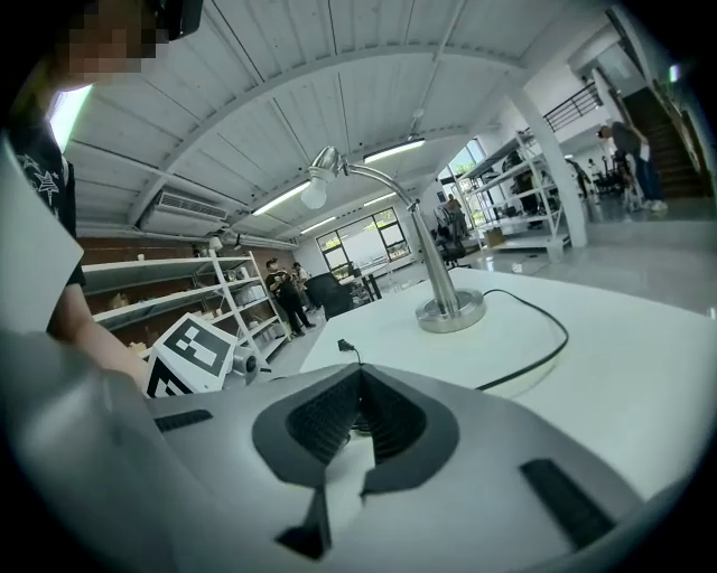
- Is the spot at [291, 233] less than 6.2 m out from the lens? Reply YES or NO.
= YES
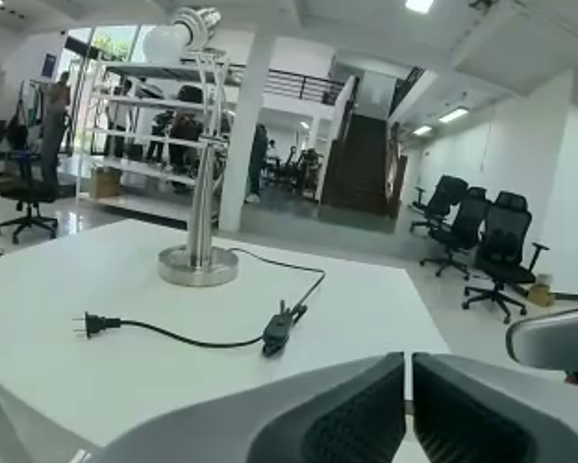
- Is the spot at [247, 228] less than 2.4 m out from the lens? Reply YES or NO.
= NO
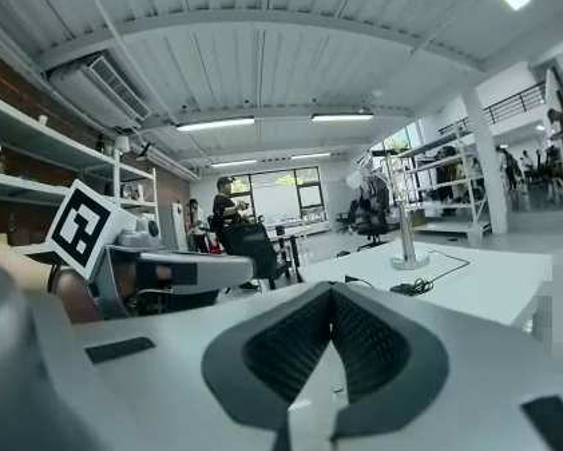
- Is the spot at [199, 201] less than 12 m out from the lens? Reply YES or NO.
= YES
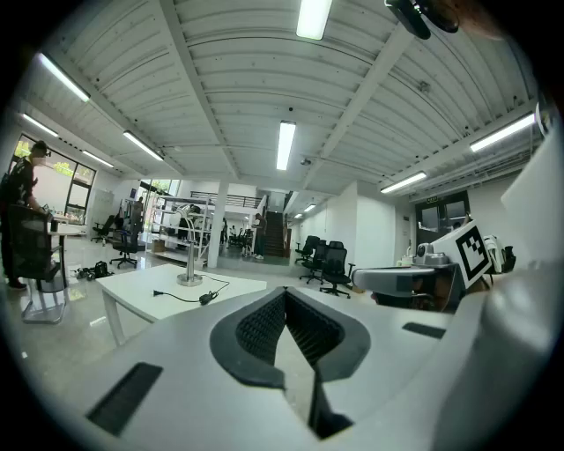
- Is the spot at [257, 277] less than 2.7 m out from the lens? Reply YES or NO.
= NO
